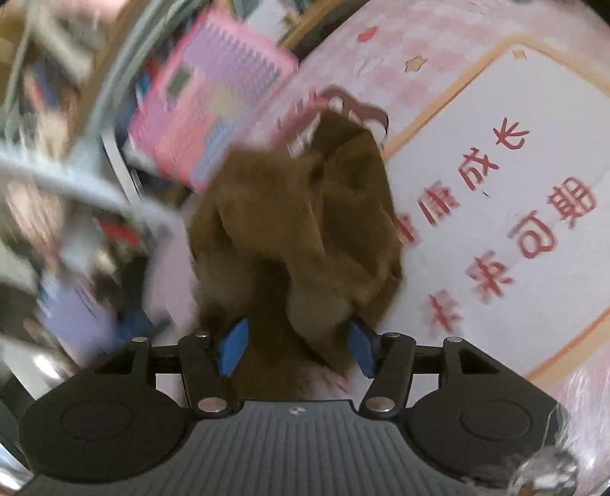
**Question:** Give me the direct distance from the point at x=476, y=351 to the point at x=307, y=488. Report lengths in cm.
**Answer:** about 6.8 centimeters

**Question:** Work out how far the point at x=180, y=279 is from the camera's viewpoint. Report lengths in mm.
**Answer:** about 509 millimeters

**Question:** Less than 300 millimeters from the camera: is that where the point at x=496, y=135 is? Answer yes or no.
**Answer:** yes

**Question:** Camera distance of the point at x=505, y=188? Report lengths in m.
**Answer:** about 0.137 meters

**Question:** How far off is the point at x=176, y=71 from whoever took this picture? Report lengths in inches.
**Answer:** about 16.4 inches

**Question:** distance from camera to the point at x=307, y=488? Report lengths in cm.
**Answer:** about 3.4 centimeters

